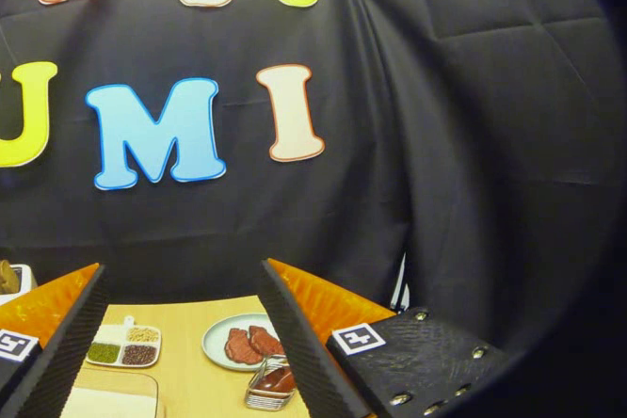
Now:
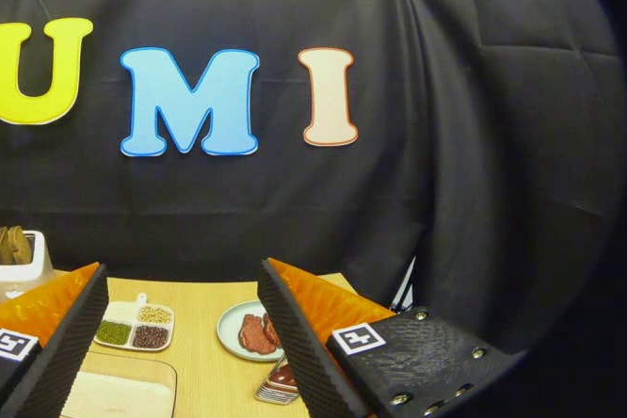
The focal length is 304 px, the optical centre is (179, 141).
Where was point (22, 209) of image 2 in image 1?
[8, 245]
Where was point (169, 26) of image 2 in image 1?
[130, 62]
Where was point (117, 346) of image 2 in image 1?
[107, 365]
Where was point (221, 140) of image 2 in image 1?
[190, 167]
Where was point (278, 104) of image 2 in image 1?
[241, 125]
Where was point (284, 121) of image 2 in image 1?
[249, 142]
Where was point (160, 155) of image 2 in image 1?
[132, 187]
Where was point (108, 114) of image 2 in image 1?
[80, 152]
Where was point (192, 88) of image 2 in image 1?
[156, 119]
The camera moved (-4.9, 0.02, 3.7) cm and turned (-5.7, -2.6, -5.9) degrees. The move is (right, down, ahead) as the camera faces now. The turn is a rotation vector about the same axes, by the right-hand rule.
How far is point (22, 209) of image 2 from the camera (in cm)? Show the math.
Same point in image 1: (8, 245)
Lens distortion: too large to triangulate
Depth ~ 76.4 cm
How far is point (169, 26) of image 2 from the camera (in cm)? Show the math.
Same point in image 1: (130, 62)
Lens distortion: too large to triangulate
Depth ~ 74.0 cm
